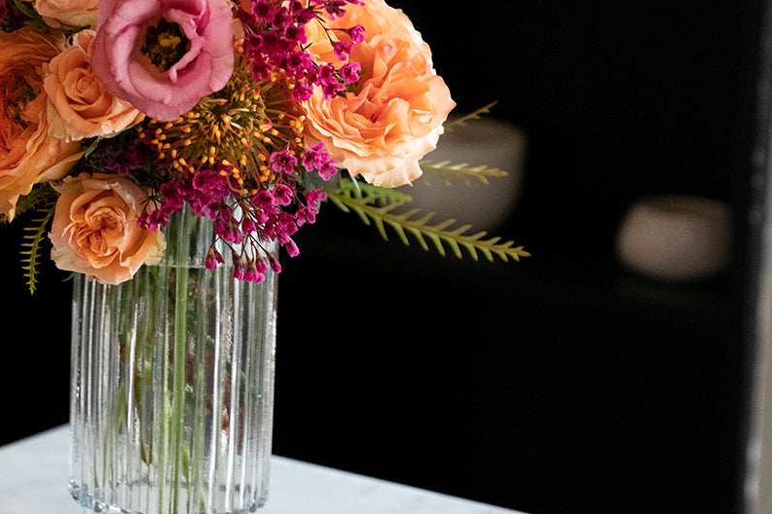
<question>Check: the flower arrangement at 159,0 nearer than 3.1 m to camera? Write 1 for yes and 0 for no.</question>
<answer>1</answer>
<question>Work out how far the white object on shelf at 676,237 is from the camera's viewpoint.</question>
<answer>Approximately 1.92 m</answer>
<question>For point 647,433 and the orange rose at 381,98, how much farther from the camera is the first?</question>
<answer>Approximately 0.79 m</answer>
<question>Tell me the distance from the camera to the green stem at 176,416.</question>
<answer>Approximately 1.36 m</answer>
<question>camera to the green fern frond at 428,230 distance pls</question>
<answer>Approximately 1.32 m</answer>
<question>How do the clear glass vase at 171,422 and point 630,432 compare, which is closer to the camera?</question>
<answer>The clear glass vase at 171,422</answer>
